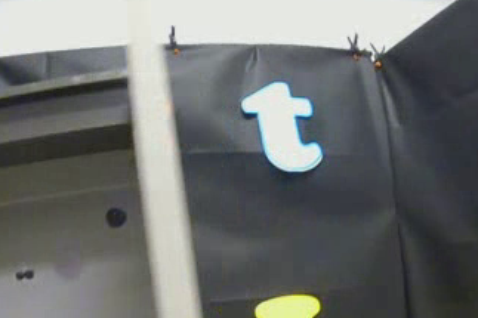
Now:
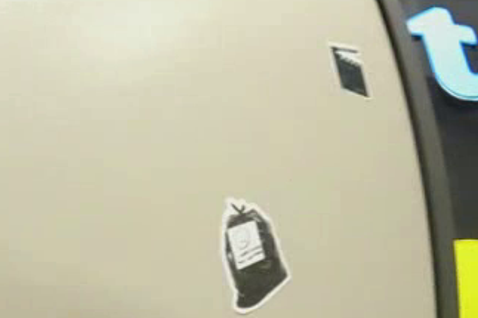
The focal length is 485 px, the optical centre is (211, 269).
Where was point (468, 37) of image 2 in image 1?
[303, 109]
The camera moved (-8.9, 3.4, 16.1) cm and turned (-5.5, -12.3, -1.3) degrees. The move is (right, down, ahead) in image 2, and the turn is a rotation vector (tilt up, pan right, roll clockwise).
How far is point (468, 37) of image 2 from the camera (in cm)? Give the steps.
In image 1: (303, 109)
Lens distortion: too large to triangulate
Estimated depth ≈ 81.7 cm
